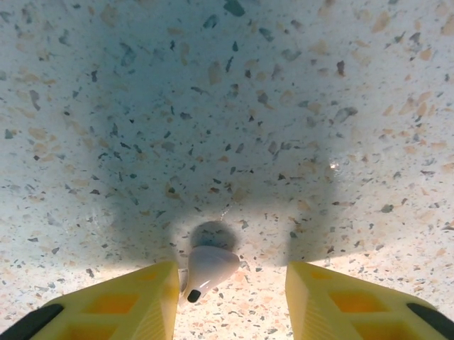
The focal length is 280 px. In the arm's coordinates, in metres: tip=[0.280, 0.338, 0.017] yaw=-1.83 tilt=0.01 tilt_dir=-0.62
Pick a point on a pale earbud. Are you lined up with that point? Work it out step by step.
Pale earbud: pixel (206, 268)
Going straight down, the gripper lands at: (232, 275)
Error right in the picture ≈ -0.008 m
Error up in the picture ≈ 0.007 m
Picture right, in the arm's axes = (cos(yaw), sin(yaw)) = (cos(-1.83), sin(-1.83)) = (-0.256, -0.967)
Picture up, in the arm's axes = (-sin(yaw), cos(yaw)) = (0.967, -0.256)
Move = error right × picture right + error up × picture up = -0.008 × (-0.256, -0.967) + 0.007 × (0.967, -0.256) = (0.009, 0.006) m
Goal = tip + move = (0.280, 0.338) + (0.009, 0.006) = (0.289, 0.344) m
Length of the move = √(0.009² + 0.006²) = 0.011 m
Lined up (within 0.02 m)? 0.011 < 0.02, so yes
